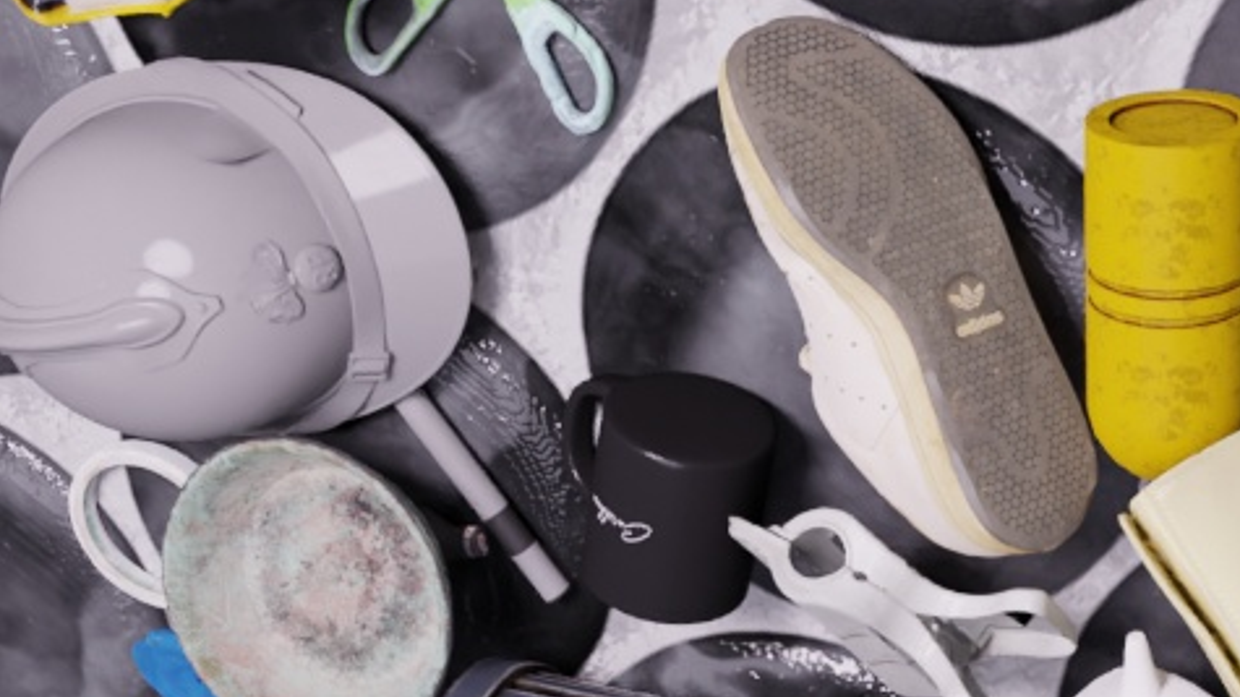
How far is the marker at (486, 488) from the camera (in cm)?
115.1
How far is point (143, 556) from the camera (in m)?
1.224
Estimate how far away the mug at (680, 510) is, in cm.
108.9
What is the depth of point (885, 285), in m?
0.959
